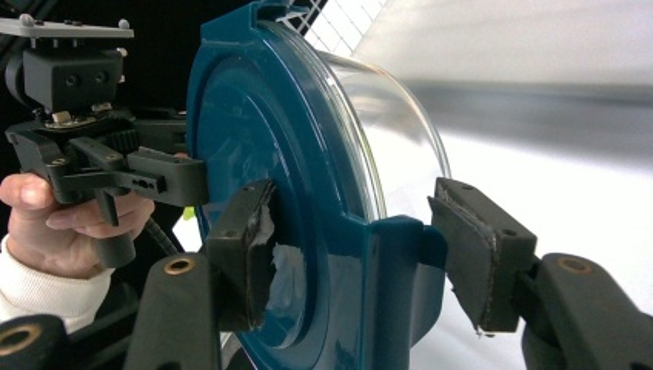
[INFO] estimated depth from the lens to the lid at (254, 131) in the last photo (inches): 4.2
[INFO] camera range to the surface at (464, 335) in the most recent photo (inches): 8.0
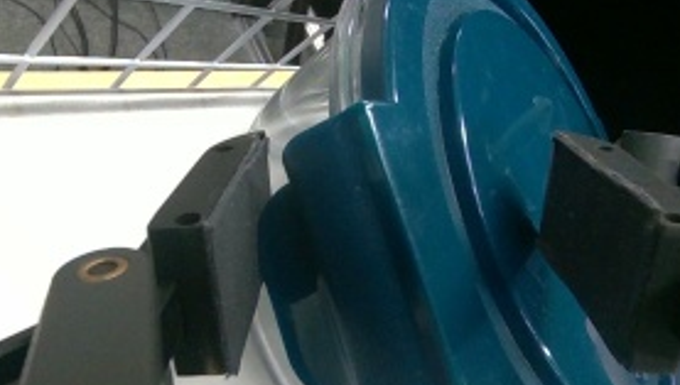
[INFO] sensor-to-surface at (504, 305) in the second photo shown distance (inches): 4.0
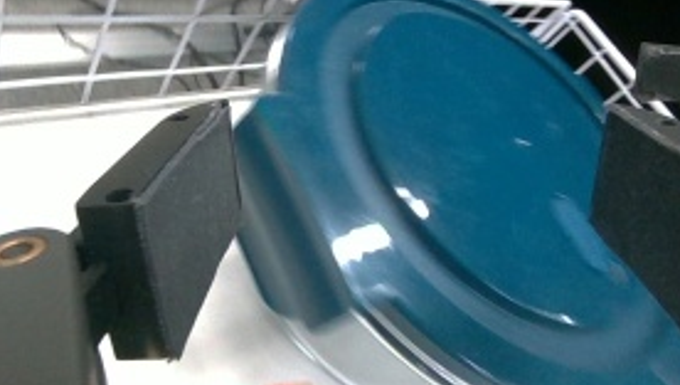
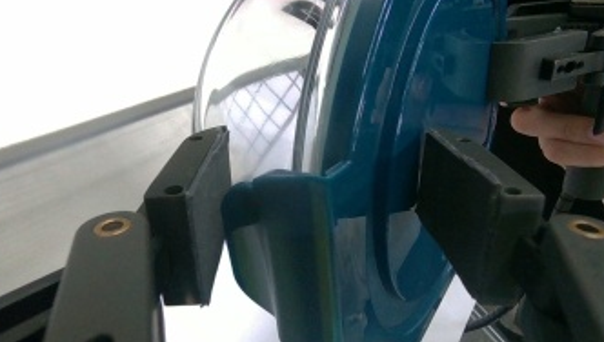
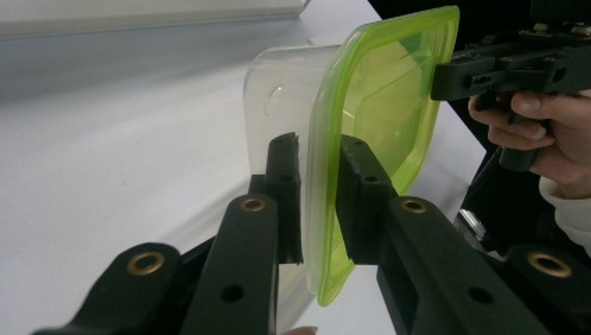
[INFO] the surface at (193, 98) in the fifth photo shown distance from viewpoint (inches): 8.9
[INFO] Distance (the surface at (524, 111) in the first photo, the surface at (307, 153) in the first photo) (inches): 9.0
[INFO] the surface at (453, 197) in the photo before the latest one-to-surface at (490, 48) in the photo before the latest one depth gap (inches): 2.5
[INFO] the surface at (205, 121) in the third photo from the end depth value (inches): 3.8
